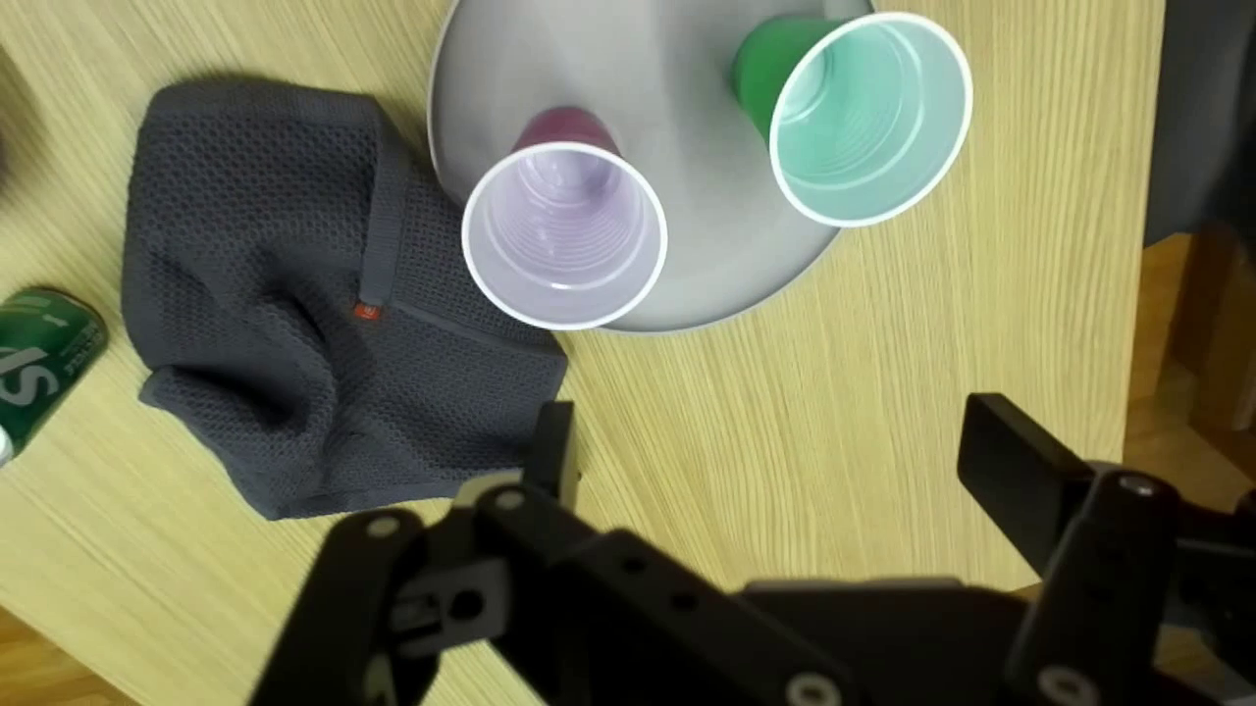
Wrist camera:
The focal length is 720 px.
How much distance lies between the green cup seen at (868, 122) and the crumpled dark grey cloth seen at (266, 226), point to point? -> 32.1 cm
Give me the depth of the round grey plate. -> 45.7 cm
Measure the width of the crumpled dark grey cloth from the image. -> 30.7 cm
